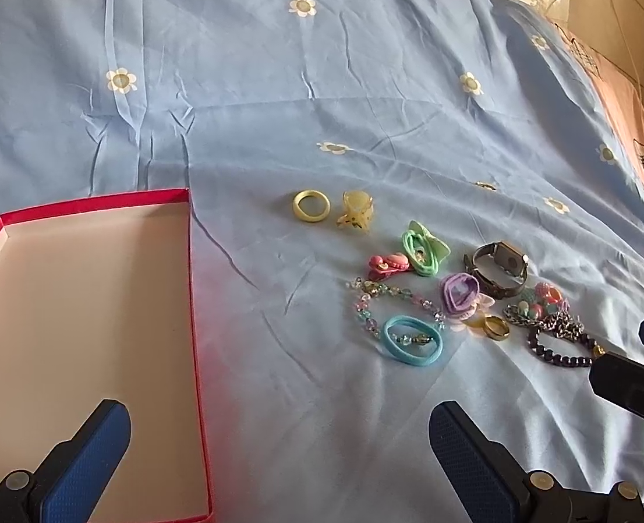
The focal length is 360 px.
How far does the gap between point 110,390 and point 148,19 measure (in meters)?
0.542

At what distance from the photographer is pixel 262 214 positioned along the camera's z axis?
355mm

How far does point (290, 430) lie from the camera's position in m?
0.175

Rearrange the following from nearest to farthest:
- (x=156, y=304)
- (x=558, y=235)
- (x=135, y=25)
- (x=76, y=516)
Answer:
(x=76, y=516)
(x=156, y=304)
(x=558, y=235)
(x=135, y=25)

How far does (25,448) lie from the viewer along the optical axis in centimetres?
13.0

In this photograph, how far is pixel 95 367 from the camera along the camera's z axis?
0.608ft

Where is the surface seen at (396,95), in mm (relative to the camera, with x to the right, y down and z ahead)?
(131, -281, 554)

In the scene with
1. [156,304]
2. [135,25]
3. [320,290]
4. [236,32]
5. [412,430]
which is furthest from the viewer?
[236,32]

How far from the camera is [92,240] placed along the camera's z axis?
0.921ft

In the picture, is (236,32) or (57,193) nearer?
(57,193)

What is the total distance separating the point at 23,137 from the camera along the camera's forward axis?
0.375 m

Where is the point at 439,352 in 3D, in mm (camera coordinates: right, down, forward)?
(76, 56, 216)

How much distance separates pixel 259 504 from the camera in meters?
0.140

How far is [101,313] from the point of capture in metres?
0.220

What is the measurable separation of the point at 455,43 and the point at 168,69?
20.51 inches

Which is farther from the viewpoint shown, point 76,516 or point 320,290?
point 320,290

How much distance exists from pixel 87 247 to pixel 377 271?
0.831 ft

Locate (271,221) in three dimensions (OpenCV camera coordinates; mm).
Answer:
(-49, -39, 348)

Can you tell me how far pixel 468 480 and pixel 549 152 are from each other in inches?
28.07

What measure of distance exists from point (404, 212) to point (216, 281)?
0.659 ft

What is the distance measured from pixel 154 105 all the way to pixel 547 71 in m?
0.780

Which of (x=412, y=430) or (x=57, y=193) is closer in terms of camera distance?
(x=412, y=430)

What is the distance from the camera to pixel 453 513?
134 millimetres
